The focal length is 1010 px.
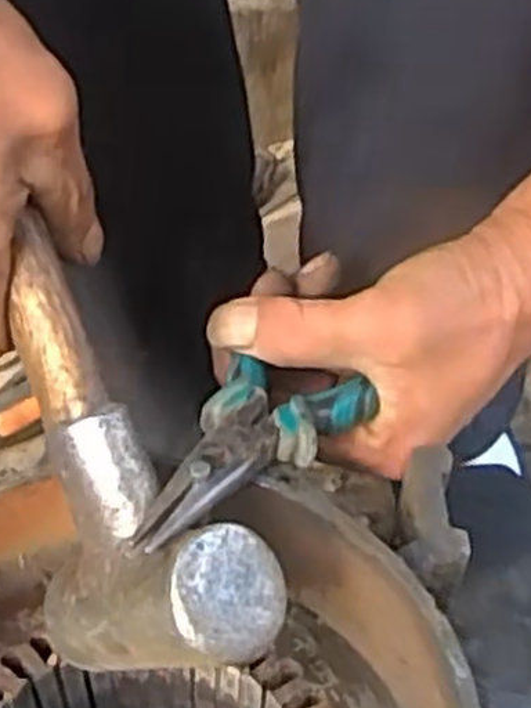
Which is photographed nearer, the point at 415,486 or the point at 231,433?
the point at 231,433

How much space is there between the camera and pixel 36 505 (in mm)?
344

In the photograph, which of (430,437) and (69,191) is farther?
(430,437)

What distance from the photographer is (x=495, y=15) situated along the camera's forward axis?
38.3cm

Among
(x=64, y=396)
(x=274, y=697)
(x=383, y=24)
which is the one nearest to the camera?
(x=64, y=396)

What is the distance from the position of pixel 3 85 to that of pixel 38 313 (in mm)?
66

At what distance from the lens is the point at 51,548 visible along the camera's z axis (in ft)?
1.17

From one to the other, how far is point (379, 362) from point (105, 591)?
0.12m

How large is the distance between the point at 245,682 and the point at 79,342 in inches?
5.33

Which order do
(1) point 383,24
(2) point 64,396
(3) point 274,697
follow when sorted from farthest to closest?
(1) point 383,24 → (3) point 274,697 → (2) point 64,396

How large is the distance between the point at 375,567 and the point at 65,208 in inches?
5.85

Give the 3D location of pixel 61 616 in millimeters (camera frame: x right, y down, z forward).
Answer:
(-67, 86, 323)

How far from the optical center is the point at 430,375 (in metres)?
0.36

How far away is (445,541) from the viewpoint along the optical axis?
0.34 meters

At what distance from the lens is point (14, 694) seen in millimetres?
336

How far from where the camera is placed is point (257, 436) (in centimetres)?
32.8

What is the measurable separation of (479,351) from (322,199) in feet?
0.38

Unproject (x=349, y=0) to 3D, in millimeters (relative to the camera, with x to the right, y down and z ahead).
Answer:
(30, -129, 398)

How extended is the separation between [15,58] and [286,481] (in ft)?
0.50

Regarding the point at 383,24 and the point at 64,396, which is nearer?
the point at 64,396

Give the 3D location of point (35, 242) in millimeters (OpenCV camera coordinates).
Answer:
(-70, -34, 310)

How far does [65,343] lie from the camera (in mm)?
308

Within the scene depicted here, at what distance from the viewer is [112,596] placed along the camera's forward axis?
0.29 metres
